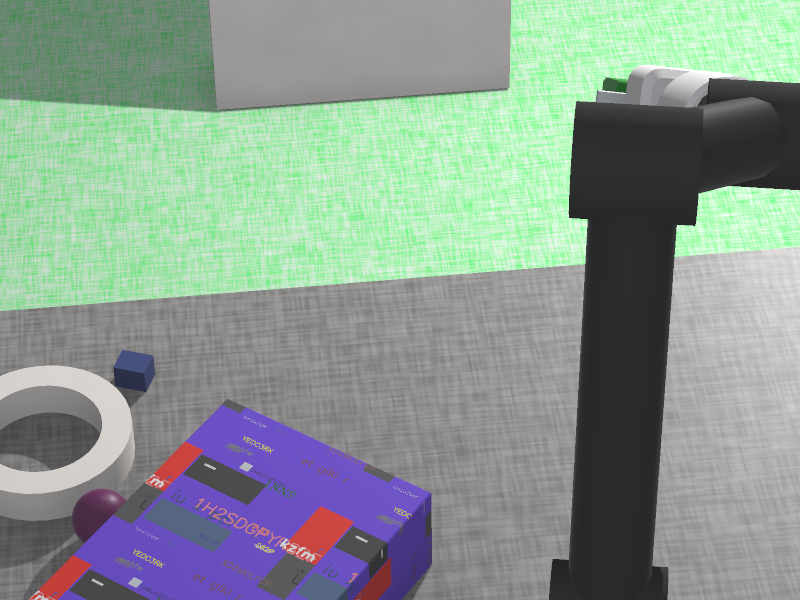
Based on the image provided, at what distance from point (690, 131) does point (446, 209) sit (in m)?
1.717

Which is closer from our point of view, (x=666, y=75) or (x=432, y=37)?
(x=666, y=75)

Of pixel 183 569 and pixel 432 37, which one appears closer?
pixel 183 569

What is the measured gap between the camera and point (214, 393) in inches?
66.80

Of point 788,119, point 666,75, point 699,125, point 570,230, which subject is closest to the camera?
point 699,125

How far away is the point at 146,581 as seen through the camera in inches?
58.80

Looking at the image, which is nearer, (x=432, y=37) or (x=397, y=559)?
(x=397, y=559)

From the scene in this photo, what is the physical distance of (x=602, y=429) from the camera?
125.9 cm

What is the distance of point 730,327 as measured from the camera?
1.737m

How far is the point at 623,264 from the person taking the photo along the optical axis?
3.996 ft

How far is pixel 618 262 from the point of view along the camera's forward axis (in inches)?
47.95

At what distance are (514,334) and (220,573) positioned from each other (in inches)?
12.79

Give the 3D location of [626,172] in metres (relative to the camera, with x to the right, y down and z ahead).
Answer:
(0.103, -0.058, 1.191)

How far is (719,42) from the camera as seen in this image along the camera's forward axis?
10.262ft

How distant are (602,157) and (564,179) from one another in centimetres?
175.6

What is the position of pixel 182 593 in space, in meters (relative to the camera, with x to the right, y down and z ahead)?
(-0.123, 0.166, 1.486)

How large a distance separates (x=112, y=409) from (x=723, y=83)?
0.505 meters

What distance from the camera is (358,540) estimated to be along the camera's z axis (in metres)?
1.515

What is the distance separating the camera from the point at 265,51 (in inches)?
117.66

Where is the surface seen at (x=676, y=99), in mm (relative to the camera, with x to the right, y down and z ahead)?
(151, -109, 1433)

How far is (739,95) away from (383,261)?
153.6 cm

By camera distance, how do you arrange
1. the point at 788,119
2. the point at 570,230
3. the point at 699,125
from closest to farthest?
the point at 699,125
the point at 788,119
the point at 570,230

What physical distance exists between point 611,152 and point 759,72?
1931 mm
